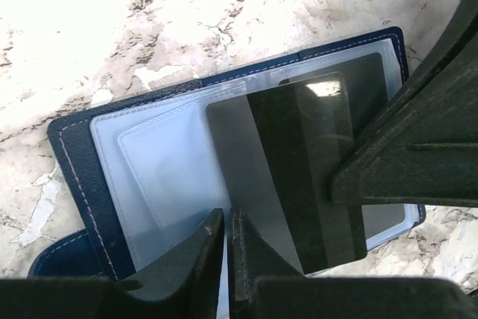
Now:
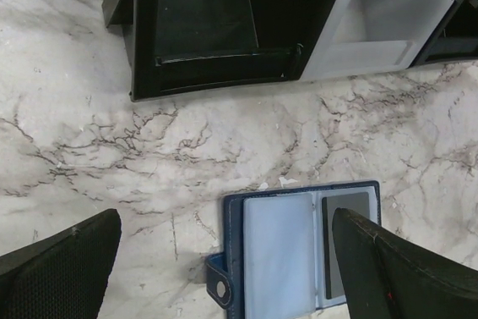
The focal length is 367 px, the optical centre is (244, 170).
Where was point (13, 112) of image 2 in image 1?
out of view
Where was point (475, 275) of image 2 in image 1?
on the gripper
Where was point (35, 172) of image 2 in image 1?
out of view
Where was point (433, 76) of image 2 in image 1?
out of view
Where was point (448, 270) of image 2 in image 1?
on the gripper
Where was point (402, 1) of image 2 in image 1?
out of view
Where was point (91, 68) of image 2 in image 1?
out of view
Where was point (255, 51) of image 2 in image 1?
out of view
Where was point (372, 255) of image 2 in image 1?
on the gripper
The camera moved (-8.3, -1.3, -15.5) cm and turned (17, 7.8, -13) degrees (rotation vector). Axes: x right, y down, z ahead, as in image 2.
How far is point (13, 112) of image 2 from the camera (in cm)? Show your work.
Match in image 1: out of view, so can't triangulate
Estimated depth ≈ 20.5 cm
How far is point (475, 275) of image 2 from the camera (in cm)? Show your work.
Match in image 1: it moves with the camera, so can't triangulate
Estimated depth ≈ 8.0 cm
